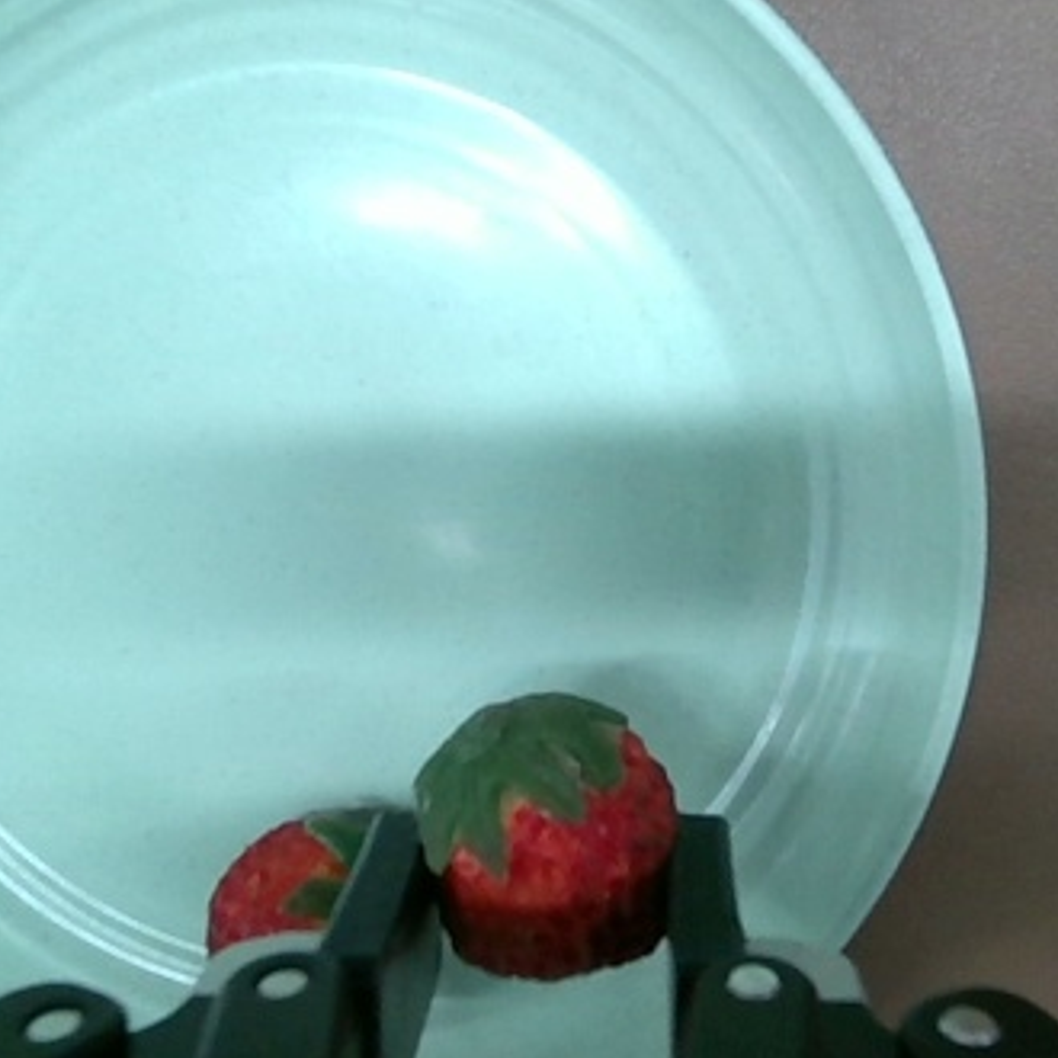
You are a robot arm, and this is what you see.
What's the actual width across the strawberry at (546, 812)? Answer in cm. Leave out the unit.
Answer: 3
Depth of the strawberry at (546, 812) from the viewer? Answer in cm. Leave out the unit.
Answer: 14
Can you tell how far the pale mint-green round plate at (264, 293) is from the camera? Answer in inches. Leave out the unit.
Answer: 8
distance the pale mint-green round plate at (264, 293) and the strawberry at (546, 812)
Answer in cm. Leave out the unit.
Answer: 9
